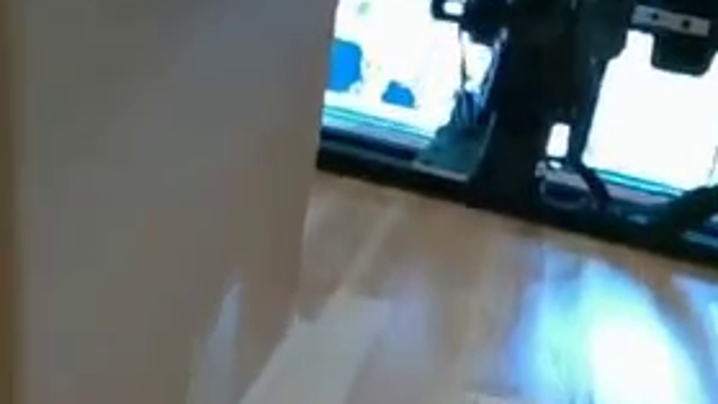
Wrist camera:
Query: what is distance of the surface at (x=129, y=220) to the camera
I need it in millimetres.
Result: 240 mm.
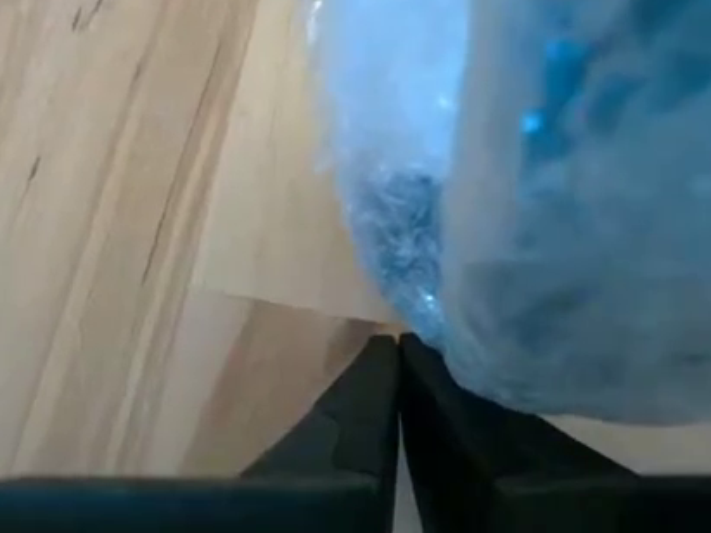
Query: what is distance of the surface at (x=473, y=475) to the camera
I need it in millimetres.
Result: 64 mm.
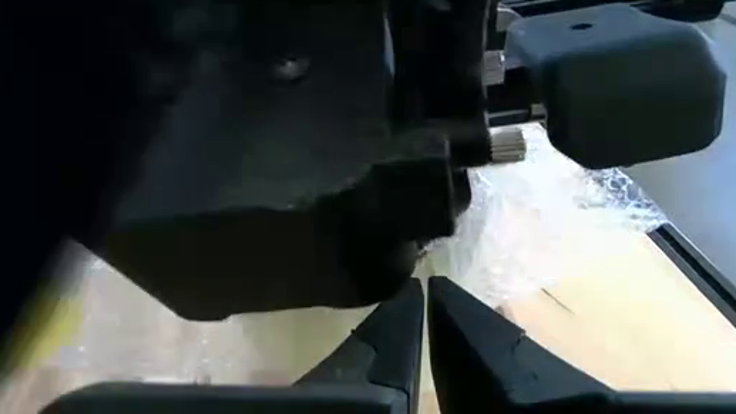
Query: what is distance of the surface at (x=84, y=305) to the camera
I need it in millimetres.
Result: 264 mm.
